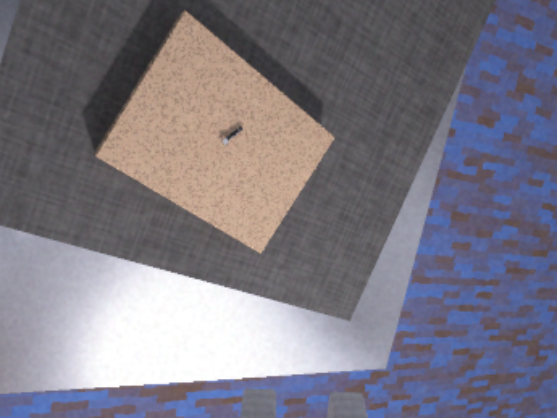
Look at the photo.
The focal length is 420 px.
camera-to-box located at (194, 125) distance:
13.5 inches
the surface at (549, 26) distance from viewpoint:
54.6 inches
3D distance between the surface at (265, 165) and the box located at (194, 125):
2.8 inches
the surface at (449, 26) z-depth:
18.0 inches
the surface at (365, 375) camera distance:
55.1 inches
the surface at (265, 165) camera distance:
14.8 inches
